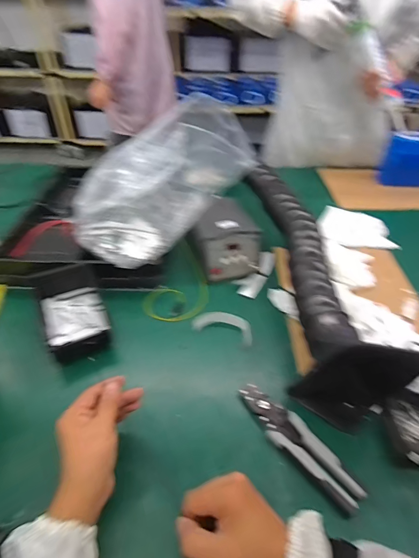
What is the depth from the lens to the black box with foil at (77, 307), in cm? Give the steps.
Edge pixels: (61, 267), (83, 357)
Actual span across the view ≈ 16.8 cm
Apparent span = √((83 - 61)² + (357 - 267)²) = 93 px
Focal length ≈ 340 px
Distance = focal length × actual span / apparent span = 340 × 16.8 / 93 = 61.4 cm
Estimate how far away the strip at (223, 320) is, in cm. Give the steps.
Edge pixels: (192, 320), (252, 339)
Actual span across the view ≈ 11.6 cm
Apparent span = √((252 - 192)² + (339 - 320)²) = 63 px
Distance = focal length × actual span / apparent span = 340 × 11.6 / 63 = 62.6 cm
